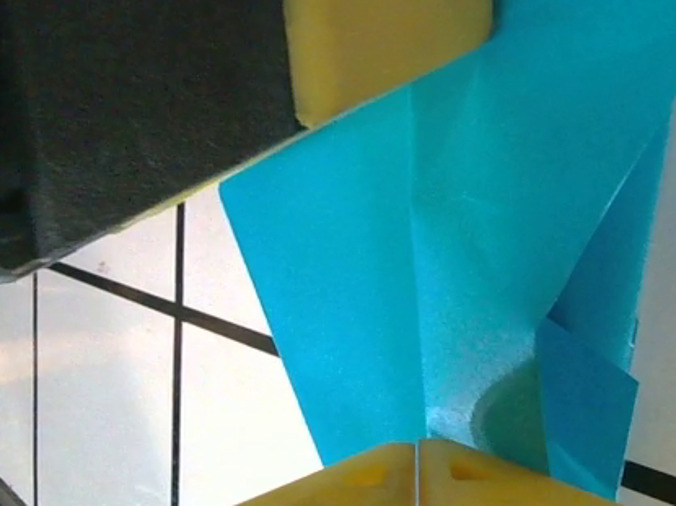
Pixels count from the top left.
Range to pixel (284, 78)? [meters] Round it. It's roughly 0.08 meters from the lens.
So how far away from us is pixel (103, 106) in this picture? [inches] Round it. About 3 inches.
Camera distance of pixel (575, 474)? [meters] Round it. I'd estimate 0.09 meters.
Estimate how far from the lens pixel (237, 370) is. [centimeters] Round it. 15 centimeters.
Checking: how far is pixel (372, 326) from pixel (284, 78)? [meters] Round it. That's roughly 0.05 meters.
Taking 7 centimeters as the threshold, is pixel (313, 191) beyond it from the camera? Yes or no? yes
